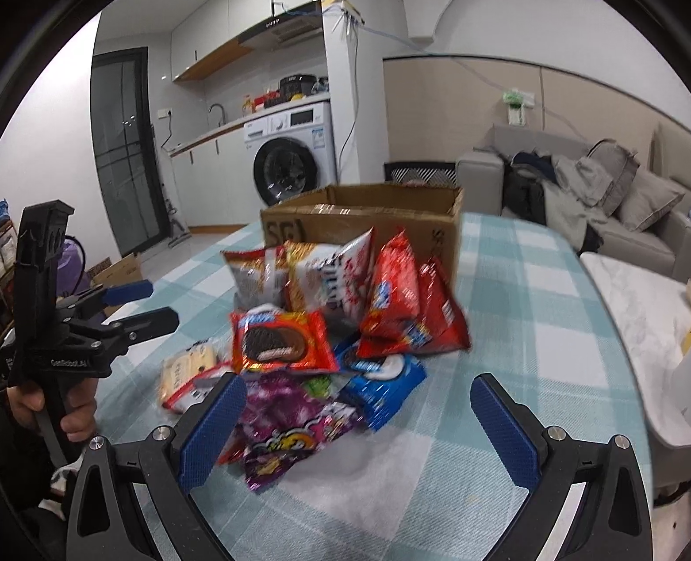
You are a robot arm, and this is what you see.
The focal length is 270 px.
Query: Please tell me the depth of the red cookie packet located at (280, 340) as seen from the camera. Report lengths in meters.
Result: roughly 0.16m
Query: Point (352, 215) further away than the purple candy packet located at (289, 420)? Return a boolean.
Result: true
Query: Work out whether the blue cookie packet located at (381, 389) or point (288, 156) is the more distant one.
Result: point (288, 156)
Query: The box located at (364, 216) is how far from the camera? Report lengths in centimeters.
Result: roughly 23cm
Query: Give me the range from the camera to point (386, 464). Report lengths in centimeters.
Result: roughly 14cm
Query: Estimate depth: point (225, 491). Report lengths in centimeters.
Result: roughly 13cm
